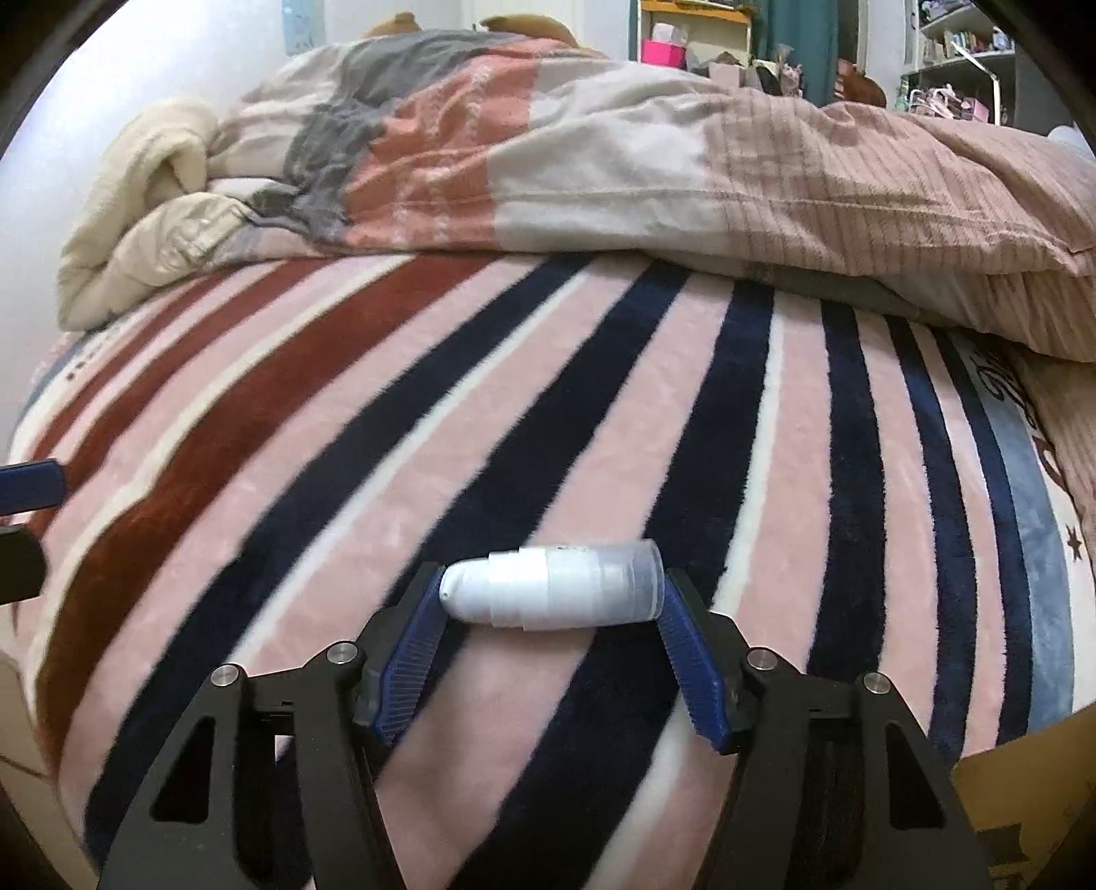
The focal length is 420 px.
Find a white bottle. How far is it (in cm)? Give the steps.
Pixel: (534, 588)
Edge pixels: (549, 547), (554, 629)
Size in pixels = sqrt((554 - 549)^2 + (629 - 547)^2) = 82 px
Actual size ≈ 2.3 cm
Distance = focal length * actual size / size in pixels = 420 * 2.3 / 82 = 11.8 cm
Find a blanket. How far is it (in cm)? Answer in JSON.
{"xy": [275, 437], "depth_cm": 17.5}
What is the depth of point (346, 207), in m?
0.30
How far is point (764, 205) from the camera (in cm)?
21.2
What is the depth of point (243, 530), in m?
0.14
